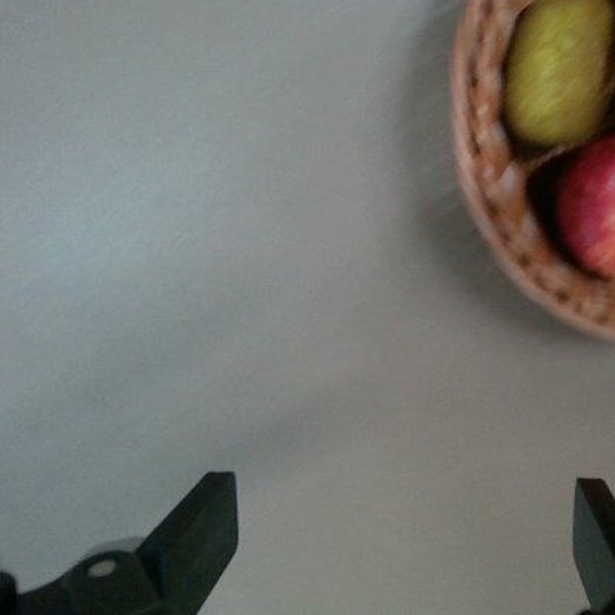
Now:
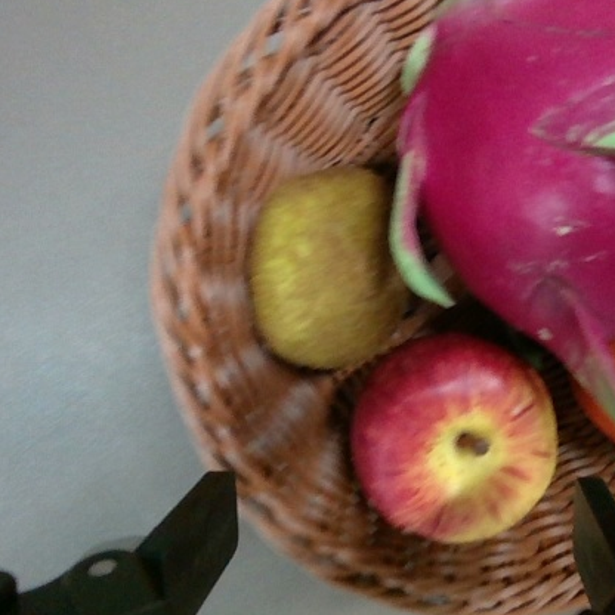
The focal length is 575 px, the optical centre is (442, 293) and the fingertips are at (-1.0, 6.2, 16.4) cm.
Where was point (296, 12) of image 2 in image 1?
out of view
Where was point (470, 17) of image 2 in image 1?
out of view
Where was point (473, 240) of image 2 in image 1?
out of view
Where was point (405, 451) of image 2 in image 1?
[612, 202]
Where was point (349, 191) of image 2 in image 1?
[597, 6]
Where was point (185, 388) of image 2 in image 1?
[467, 137]
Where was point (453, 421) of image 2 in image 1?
out of view
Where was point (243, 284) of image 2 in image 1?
[501, 74]
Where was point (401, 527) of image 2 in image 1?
[594, 260]
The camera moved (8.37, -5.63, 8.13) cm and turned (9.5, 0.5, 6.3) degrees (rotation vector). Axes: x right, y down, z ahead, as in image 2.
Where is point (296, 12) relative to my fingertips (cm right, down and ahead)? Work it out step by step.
Match in image 1: out of view, so can't triangulate
Depth by eye ~ 17.4 cm
Right of the camera = (x - centre x) * depth / focal length = (296 - 442) * 17.4 / 575 = -4.4 cm
Down from the camera = (y - centre y) * depth / focal length = (12 - 293) * 17.4 / 575 = -8.5 cm
From the fingertips = (right, down, depth) - fingertips = (-4.4, -8.5, 17.4) - (-1.0, 6.2, 16.4) = (-3.4, -14.7, 1.0) cm
Between the fingers? no
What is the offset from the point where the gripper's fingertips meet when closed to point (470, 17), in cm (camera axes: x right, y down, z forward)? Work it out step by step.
Match in image 1: out of view, so can't triangulate
Depth by eye ~ 16.5 cm
Right of the camera = (x - centre x) * depth / focal length = (470 - 442) * 16.5 / 575 = 0.8 cm
Down from the camera = (y - centre y) * depth / focal length = (17 - 293) * 16.5 / 575 = -7.9 cm
From the fingertips = (right, down, depth) - fingertips = (0.8, -7.9, 16.5) - (-1.0, 6.2, 16.4) = (1.8, -14.1, 0.1) cm
Between the fingers? no
